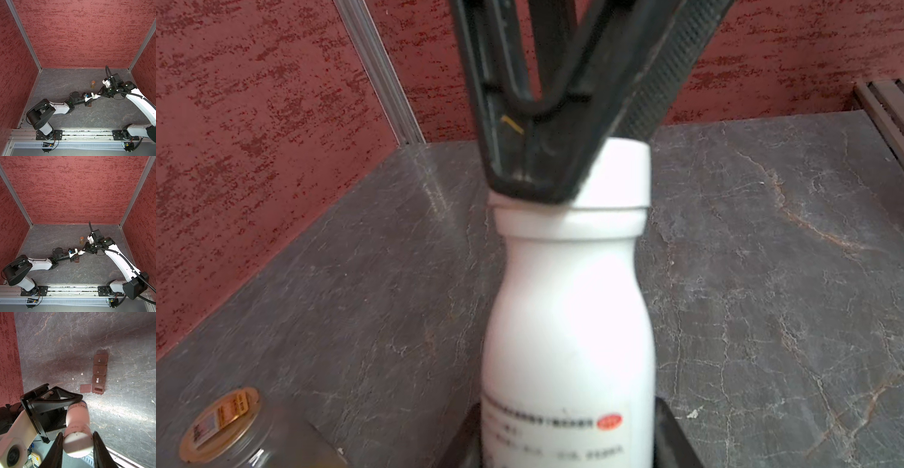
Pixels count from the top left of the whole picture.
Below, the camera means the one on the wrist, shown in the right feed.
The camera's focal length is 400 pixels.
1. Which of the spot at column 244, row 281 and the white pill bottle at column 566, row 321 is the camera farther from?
The spot at column 244, row 281.
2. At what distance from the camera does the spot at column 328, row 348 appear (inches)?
Approximately 15.9 inches.
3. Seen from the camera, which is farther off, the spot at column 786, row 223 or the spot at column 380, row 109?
The spot at column 380, row 109.
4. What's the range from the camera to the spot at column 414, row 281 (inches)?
Approximately 17.4 inches.
